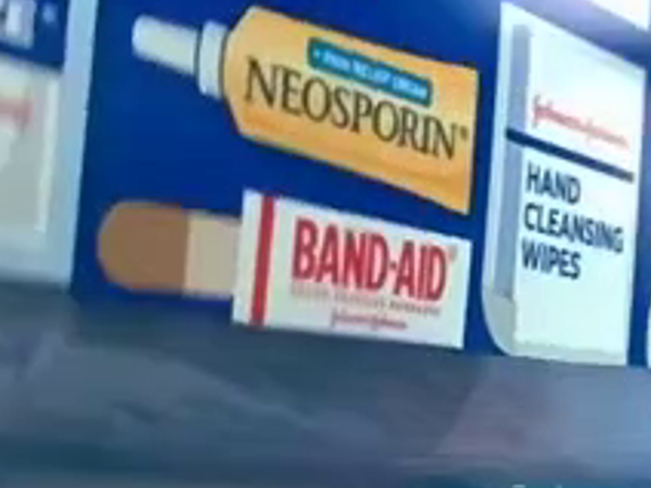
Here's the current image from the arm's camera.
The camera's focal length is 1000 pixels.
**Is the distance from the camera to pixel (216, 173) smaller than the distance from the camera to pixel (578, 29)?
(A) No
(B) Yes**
(B)

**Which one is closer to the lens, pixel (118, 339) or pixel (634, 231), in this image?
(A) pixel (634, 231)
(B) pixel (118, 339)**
(B)

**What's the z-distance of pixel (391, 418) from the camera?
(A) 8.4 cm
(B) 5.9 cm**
(A)

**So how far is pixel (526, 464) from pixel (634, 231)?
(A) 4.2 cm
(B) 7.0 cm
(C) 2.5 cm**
(C)

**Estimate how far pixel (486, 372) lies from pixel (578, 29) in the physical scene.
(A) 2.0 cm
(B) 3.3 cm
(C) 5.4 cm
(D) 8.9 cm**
(B)

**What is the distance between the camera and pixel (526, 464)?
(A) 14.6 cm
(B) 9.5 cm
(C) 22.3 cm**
(B)

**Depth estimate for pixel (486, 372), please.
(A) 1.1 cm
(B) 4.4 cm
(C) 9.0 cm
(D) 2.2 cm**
(C)

